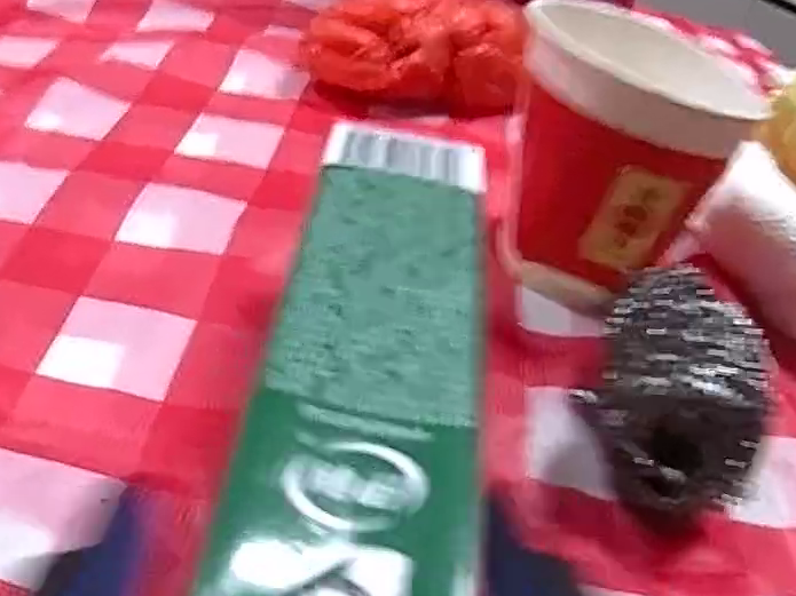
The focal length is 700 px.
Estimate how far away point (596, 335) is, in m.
0.196
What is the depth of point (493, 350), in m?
0.187
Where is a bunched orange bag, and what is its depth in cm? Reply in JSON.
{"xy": [414, 46], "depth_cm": 26.5}
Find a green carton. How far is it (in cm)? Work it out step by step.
Pixel: (368, 406)
Edge pixels: (242, 421), (480, 465)
Apparent span = sqrt((480 - 242)^2 + (465 - 421)^2) = 242 px
Actual span: about 3.5 cm
Distance = focal length * actual span / apparent span = 700 * 3.5 / 242 = 10.1 cm
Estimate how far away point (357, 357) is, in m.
0.111
